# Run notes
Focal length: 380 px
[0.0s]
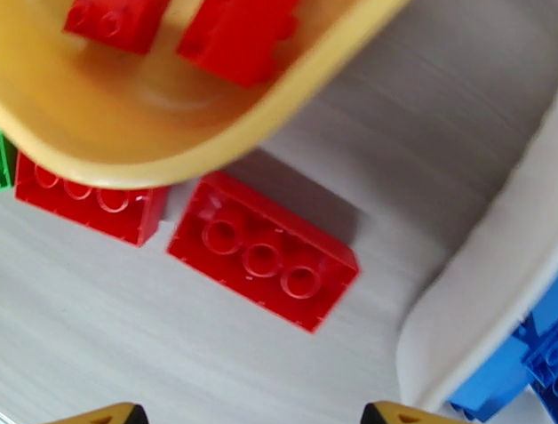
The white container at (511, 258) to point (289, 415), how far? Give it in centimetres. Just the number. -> 13.7
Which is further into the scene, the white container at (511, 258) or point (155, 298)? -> point (155, 298)
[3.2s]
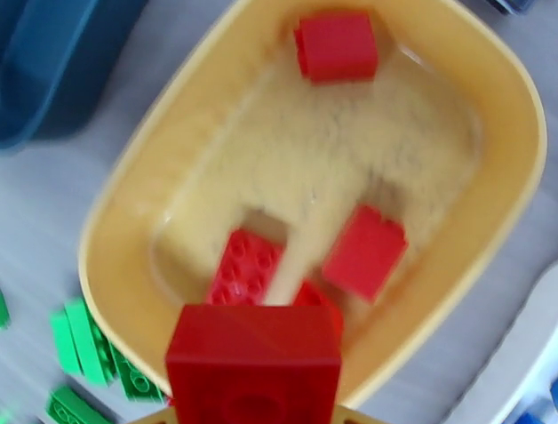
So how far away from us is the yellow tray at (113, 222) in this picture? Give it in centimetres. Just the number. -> 19.0
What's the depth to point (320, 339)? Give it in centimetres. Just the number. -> 6.6
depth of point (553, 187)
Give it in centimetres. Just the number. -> 19.5
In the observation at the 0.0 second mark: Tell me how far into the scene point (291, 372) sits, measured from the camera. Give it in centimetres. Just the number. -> 16.8
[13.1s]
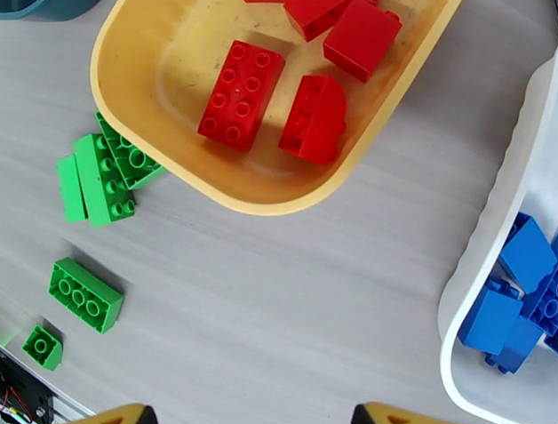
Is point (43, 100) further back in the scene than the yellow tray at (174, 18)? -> yep
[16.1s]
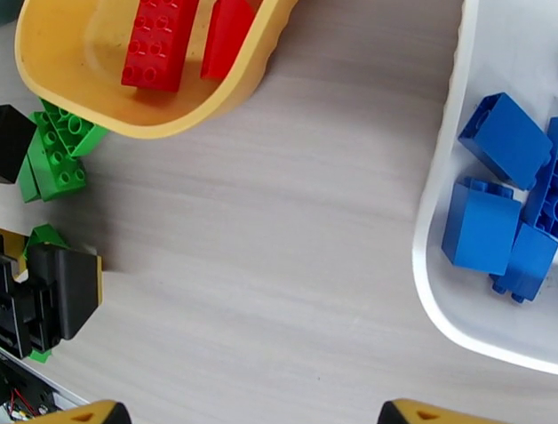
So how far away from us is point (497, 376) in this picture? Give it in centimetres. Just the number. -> 20.2
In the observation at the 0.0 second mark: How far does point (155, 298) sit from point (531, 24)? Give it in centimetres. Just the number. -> 21.3
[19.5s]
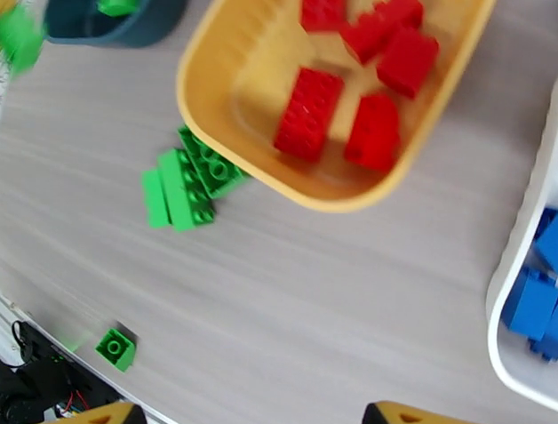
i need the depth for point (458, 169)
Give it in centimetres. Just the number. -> 24.4
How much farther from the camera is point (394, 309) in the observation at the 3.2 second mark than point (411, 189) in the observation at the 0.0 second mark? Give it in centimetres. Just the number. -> 5.1
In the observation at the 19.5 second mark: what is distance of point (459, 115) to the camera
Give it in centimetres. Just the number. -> 24.1
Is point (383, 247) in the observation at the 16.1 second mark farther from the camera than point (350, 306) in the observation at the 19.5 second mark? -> nope
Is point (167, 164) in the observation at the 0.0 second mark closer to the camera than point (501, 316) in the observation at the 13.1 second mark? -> yep
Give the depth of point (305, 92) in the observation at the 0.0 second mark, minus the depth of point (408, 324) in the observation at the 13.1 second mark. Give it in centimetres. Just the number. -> -16.5
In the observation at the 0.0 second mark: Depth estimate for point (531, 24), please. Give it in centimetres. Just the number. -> 11.6
